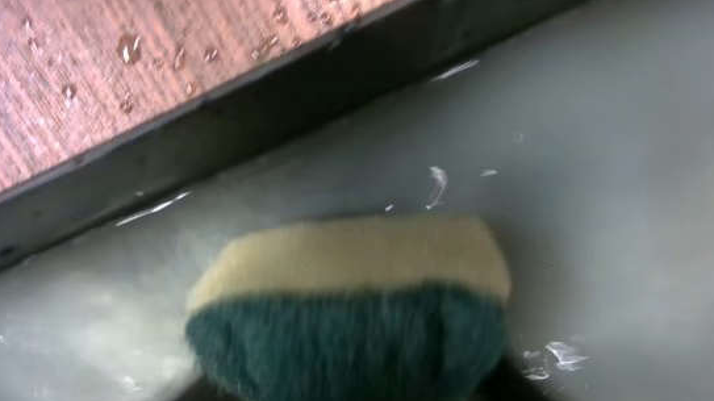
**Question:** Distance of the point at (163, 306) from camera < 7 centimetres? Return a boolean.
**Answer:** false

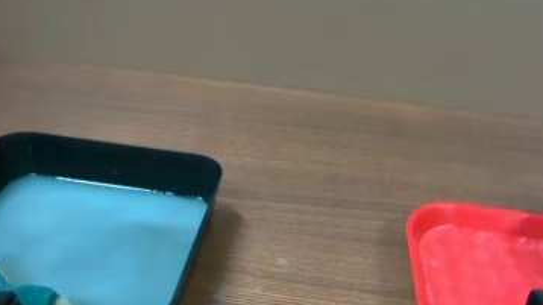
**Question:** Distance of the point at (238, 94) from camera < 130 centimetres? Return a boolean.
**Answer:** true

